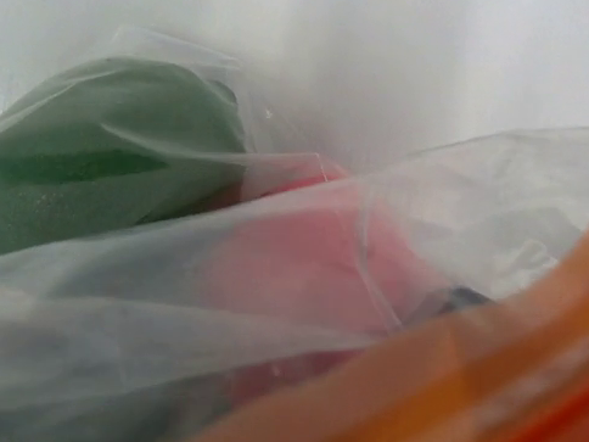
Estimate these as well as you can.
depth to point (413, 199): 192mm.
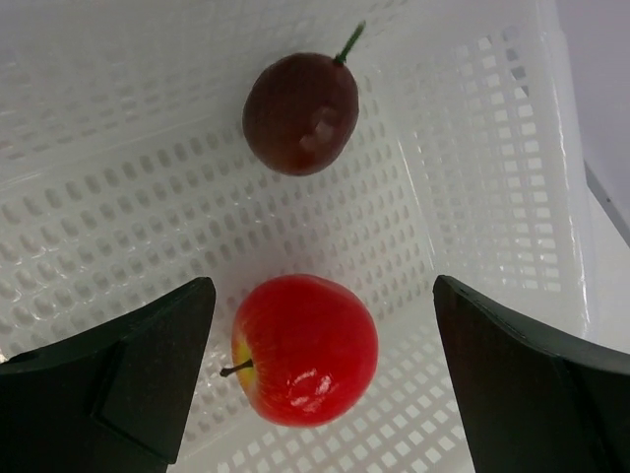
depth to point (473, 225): 270mm.
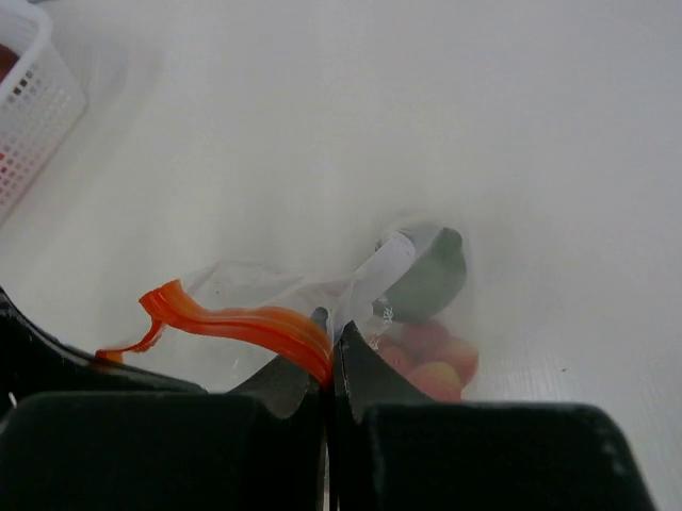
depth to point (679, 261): 336mm.
